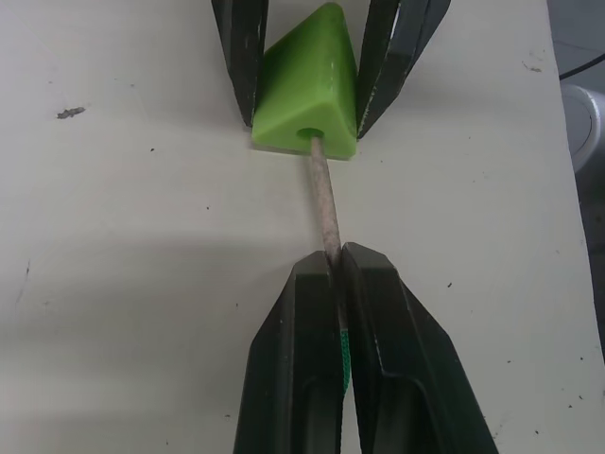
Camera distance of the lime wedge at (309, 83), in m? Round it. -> I'd estimate 0.09 m.
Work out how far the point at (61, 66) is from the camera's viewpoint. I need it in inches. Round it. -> I'd estimate 4 in.
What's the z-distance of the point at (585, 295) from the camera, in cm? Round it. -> Depth: 11 cm.
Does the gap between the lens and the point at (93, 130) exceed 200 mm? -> no
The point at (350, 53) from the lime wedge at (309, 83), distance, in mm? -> I'd say 20 mm.
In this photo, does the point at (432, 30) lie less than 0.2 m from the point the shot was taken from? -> yes
